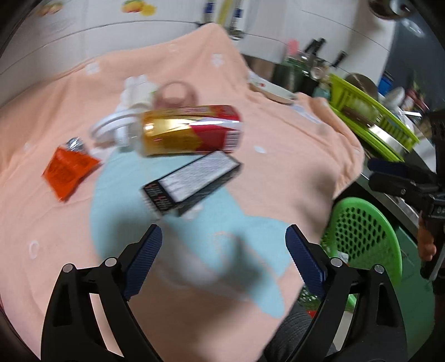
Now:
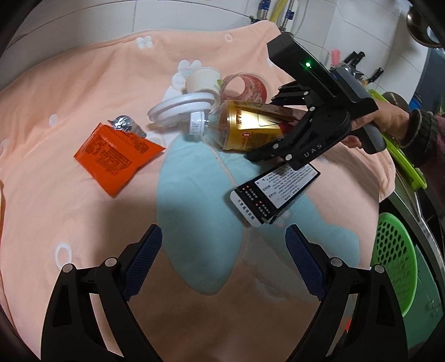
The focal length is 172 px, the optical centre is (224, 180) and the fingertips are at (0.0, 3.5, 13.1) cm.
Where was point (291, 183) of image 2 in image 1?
[202, 177]
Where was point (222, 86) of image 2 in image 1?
[157, 96]
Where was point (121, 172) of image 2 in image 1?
[69, 183]
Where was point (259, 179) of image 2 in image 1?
[167, 177]
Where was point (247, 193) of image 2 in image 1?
[152, 189]
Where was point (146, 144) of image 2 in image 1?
[87, 159]
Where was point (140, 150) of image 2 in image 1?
[83, 164]
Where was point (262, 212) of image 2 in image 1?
[162, 206]
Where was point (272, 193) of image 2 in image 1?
[179, 187]
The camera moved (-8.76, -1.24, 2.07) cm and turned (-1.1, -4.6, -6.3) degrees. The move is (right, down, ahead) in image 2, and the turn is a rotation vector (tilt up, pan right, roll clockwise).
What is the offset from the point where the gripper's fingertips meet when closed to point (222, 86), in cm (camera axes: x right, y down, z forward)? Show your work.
In image 1: (157, 96)
Lens distortion: too large to triangulate
Depth by eye ~ 26.2 cm
Right of the camera ~ -0.3 cm
Down from the camera ~ -16.1 cm
Offset = (right, down, depth) - fingertips = (-0.3, -16.1, 26.2) - (0.0, 3.5, 13.1) = (-0.3, -19.6, 13.1) cm
Is that point where the fingertips would close? no
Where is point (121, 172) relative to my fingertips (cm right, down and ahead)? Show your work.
In image 1: (69, 183)
Lens distortion: too large to triangulate
Depth by eye ~ 15.5 cm
Right of the camera ~ -10.6 cm
Down from the camera ~ -0.8 cm
Offset = (right, down, depth) - fingertips = (-10.6, -0.8, 15.5) - (0.0, 3.5, 13.1) = (-10.6, -4.3, 2.4) cm
Is that point where the fingertips would close? no
